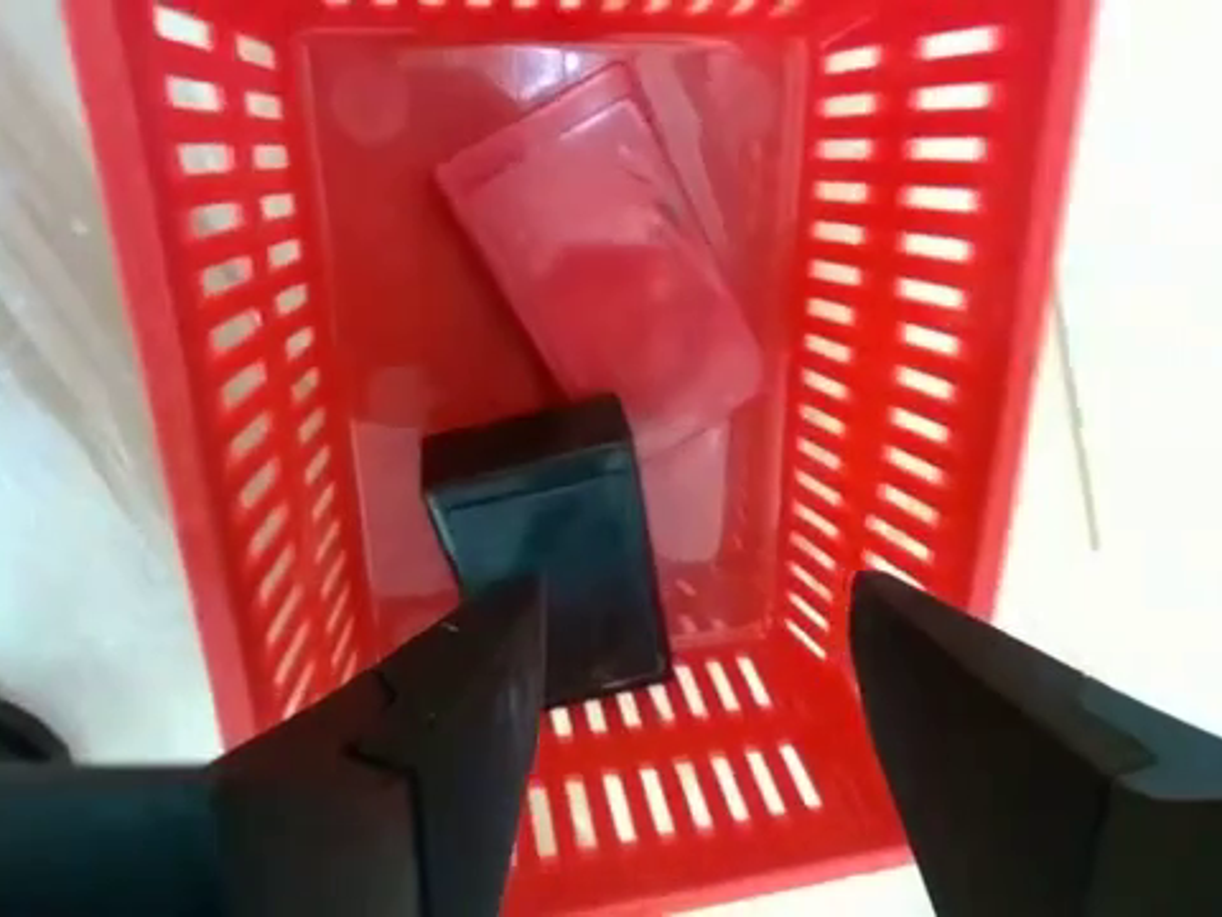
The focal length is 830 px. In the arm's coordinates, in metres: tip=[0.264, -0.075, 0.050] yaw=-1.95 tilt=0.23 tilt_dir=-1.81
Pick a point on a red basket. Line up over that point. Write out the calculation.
Red basket: pixel (902, 383)
Going straight down, the gripper lands at: (642, 514)
Gap right in the picture ≈ 0.044 m
Gap up in the picture ≈ 0.022 m
Picture right, in the arm's axes = (cos(yaw), sin(yaw)) = (cos(-1.95), sin(-1.95)) = (-0.370, -0.929)
Picture up, in the arm's axes = (-sin(yaw), cos(yaw)) = (0.929, -0.370)
Move = gap right × picture right + gap up × picture up = 0.044 × (-0.370, -0.929) + 0.022 × (0.929, -0.370) = (0.004, -0.049) m
Target = tip + move = (0.264, -0.075) + (0.004, -0.049) = (0.268, -0.124) m
Length of the move = √(0.004² + (-0.049)²) = 0.049 m
Lined up before the move (within 0.02 m)? 0.049 ≥ 0.02, so no
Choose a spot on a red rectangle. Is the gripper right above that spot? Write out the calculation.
Red rectangle: pixel (602, 230)
Going straight down, the gripper lands at: (642, 514)
Gap right in the picture ≈ -0.003 m
Gap up in the picture ≈ 0.046 m
Picture right, in the arm's axes = (cos(yaw), sin(yaw)) = (cos(-1.95), sin(-1.95)) = (-0.370, -0.929)
Picture up, in the arm's axes = (-sin(yaw), cos(yaw)) = (0.929, -0.370)
Move = gap right × picture right + gap up × picture up = -0.003 × (-0.370, -0.929) + 0.046 × (0.929, -0.370) = (0.044, -0.014) m
Target = tip + move = (0.264, -0.075) + (0.044, -0.014) = (0.308, -0.089) m
Length of the move = √(0.044² + (-0.014)²) = 0.046 m
Lined up (within 0.02 m)? 0.046 ≥ 0.02, so no
